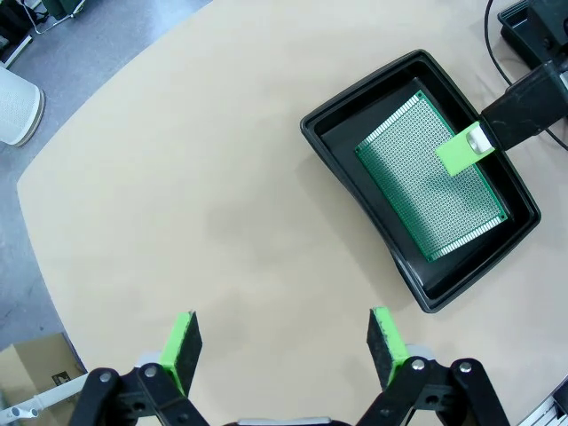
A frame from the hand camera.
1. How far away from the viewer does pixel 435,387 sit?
Maybe 87 mm.
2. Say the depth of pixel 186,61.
It's 303 mm away.
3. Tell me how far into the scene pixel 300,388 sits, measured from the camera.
The depth is 257 mm.
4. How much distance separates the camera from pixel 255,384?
Looks like 263 mm.
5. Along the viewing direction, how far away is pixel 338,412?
250 mm.
